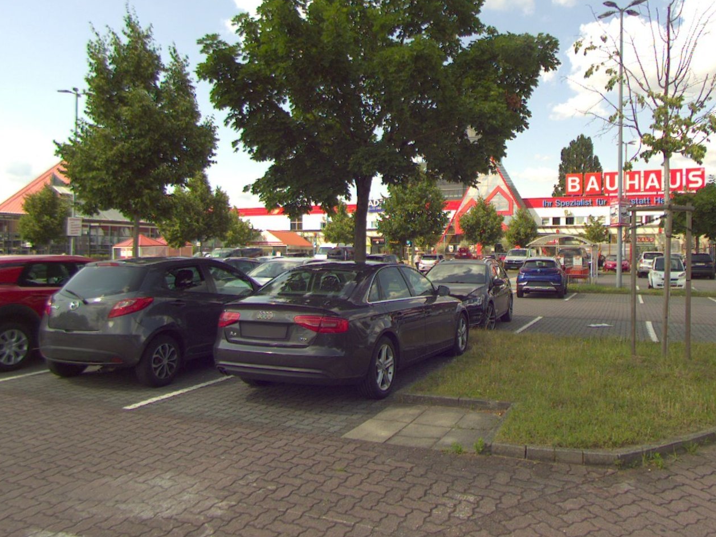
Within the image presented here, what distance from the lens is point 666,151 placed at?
6.87 meters

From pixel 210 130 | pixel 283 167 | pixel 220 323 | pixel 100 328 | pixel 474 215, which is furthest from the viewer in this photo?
pixel 474 215

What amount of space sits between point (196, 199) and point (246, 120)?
26.0 m

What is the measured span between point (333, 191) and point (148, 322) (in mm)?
4412

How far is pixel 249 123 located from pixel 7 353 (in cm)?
449

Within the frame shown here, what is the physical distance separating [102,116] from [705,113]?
11573mm

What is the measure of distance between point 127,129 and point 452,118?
7.55 meters

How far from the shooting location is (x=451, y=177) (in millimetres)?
10565

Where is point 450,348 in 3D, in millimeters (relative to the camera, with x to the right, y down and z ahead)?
(1380, 1150, 8357)

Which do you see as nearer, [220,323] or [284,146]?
[220,323]

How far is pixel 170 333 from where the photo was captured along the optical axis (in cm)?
707

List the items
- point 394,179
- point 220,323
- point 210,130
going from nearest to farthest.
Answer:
point 220,323
point 394,179
point 210,130

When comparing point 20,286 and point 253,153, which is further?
point 253,153

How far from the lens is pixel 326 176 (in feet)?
32.1

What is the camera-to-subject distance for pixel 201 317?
230 inches

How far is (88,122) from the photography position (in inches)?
485

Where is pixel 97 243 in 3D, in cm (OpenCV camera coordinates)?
(-2926, -276, 6503)

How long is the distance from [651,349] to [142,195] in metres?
9.87

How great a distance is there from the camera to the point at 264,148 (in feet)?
30.9

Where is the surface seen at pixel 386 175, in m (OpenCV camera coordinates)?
(0.47, -1.43, 8.95)

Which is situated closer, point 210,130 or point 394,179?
point 394,179

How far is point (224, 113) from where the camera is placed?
364 inches

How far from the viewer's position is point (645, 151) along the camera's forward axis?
6953 millimetres
